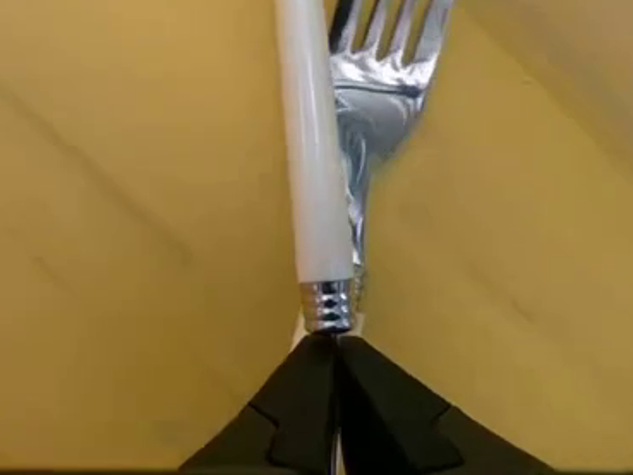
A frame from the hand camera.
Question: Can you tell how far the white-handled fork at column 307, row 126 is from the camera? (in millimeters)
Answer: 97mm

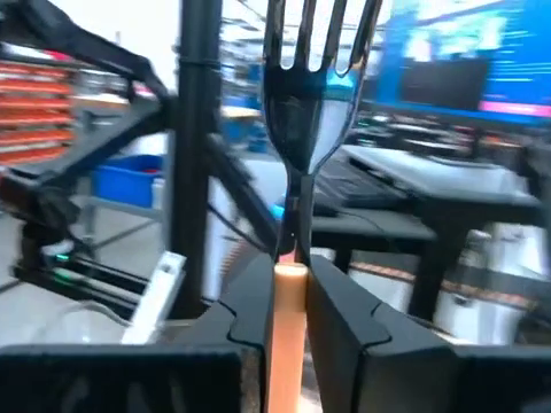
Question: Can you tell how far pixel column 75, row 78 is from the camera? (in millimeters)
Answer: 2688mm

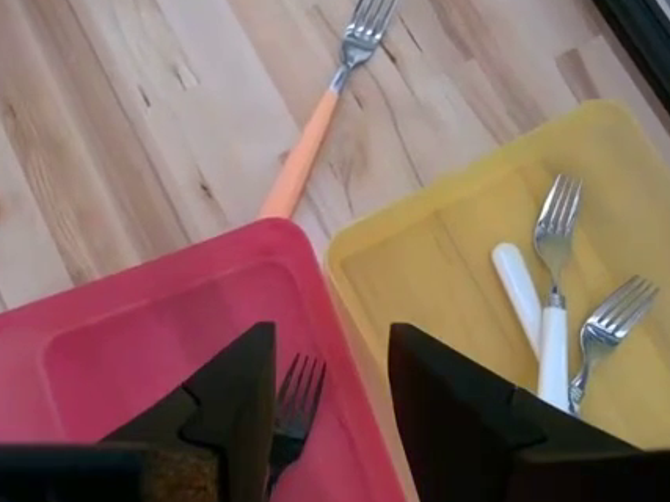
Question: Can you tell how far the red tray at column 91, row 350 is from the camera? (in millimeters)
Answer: 297mm

